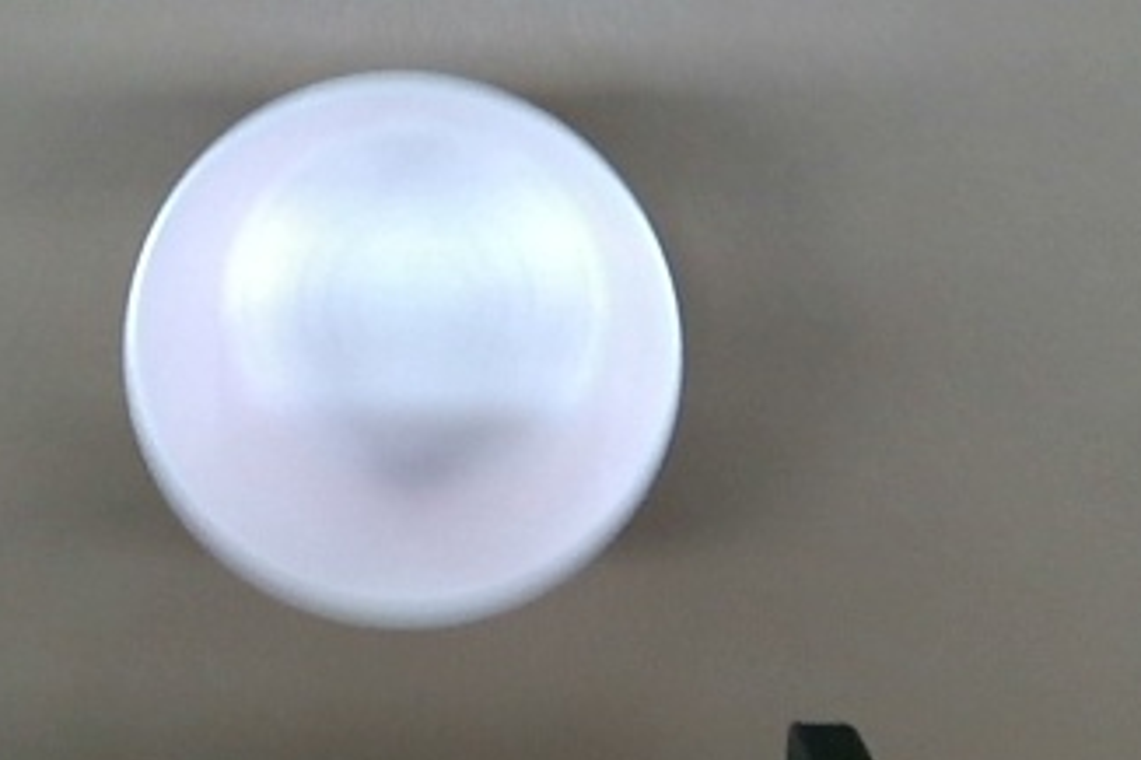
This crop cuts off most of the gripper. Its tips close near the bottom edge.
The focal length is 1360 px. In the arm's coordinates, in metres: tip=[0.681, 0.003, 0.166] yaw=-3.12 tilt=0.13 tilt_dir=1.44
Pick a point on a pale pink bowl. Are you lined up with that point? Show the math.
Pale pink bowl: pixel (400, 344)
Spot straight below the gripper: (447, 339)
Gap right in the picture ≈ -0.011 m
Gap up in the picture ≈ -0.002 m
Picture right, in the arm's axes = (cos(yaw), sin(yaw)) = (cos(-3.12), sin(-3.12)) = (-1.000, -0.022)
Picture up, in the arm's axes = (-sin(yaw), cos(yaw)) = (0.022, -1.000)
Move = gap right × picture right + gap up × picture up = -0.011 × (-1.000, -0.022) + (-0.002) × (0.022, -1.000) = (0.011, 0.002) m
Target = tip + move = (0.681, 0.003) + (0.011, 0.002) = (0.692, 0.005) m
Length of the move = √(0.011² + 0.002²) = 0.011 m
Lined up (within 0.02 m)? 0.011 < 0.02, so yes
